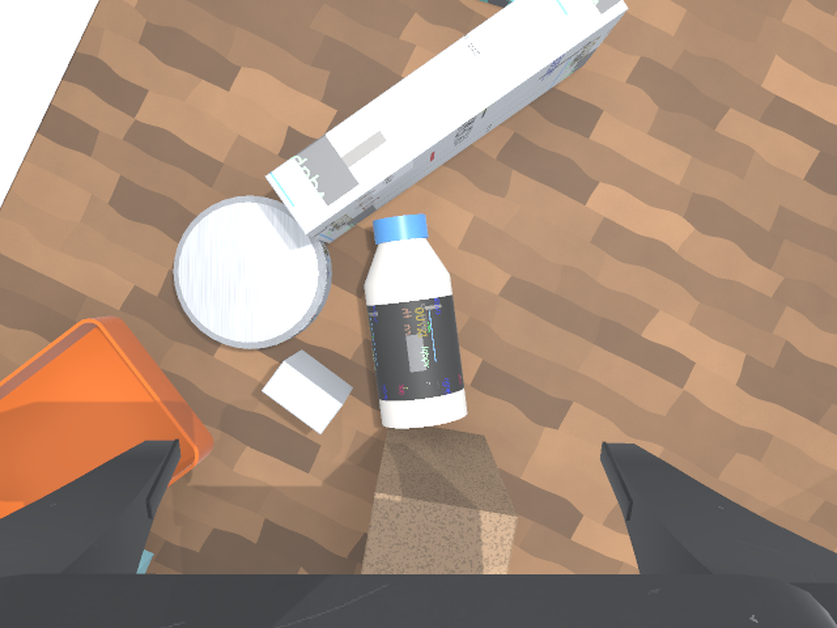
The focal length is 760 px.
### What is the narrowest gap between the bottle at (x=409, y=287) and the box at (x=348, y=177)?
0.6 centimeters

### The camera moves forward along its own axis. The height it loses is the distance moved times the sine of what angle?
87°

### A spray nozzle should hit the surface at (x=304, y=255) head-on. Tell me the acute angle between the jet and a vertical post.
0°

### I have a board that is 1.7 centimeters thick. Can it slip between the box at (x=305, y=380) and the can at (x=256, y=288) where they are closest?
no

